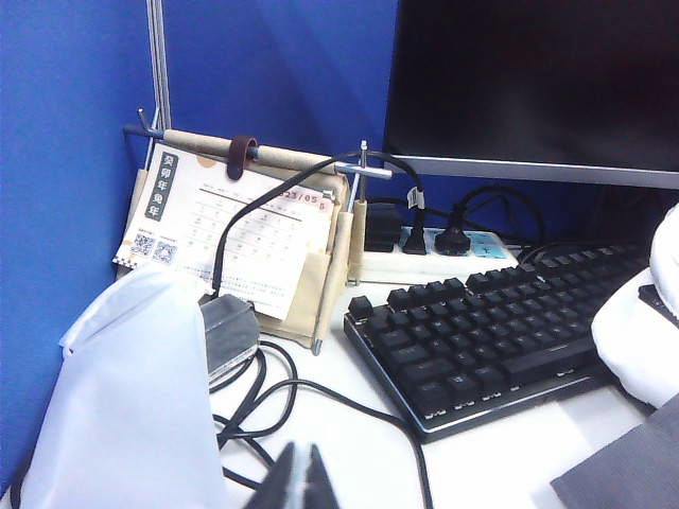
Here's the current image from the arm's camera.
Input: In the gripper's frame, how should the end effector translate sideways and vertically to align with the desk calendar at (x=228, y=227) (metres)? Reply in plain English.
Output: It's 0.090 metres left and 0.089 metres down in the gripper's frame.
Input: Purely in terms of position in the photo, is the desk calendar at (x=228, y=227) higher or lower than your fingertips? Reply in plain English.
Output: In the photo, the desk calendar at (x=228, y=227) appears higher than the fingertips.
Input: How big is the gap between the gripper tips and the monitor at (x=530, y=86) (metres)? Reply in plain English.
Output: About 0.398 metres.
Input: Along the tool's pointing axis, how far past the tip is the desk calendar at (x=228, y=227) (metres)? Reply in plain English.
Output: The desk calendar at (x=228, y=227): 0.285 metres.
